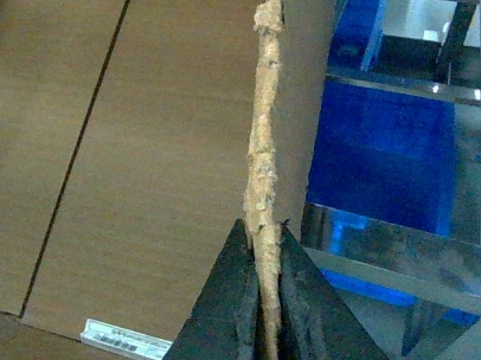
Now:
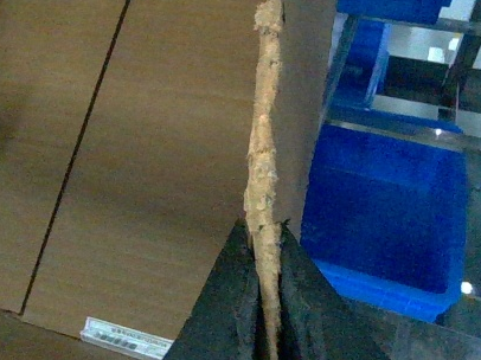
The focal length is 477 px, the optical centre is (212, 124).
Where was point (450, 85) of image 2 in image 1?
[443, 63]
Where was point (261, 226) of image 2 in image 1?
on the gripper
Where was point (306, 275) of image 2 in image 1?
on the gripper
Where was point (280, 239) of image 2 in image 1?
on the gripper
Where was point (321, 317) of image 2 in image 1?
on the gripper
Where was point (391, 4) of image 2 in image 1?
out of view
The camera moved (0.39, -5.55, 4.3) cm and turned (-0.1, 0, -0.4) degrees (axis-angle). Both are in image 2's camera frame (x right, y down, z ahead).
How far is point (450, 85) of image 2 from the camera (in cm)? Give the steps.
Match in image 1: (443, 63)
Lens distortion: small
Corrected for the turn = (443, 63) rotated by (0.1, 0, 0.4) degrees = (443, 64)
Shift in y = 64 - 85 = -21 px
Pixels from centre = 64 - 124 = -60 px
Depth = (focal length * move down - pixels from centre * move ahead) / shift = (477 * (-5.55) - (-60) * 4.3) / (-21) = (-2647.35 - (-258)) / (-21) = -2389.35 / (-21) = 113.8 cm
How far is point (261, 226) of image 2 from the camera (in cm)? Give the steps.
Match in image 1: it moves with the camera, so can't triangulate
Estimated depth ~ 8.9 cm
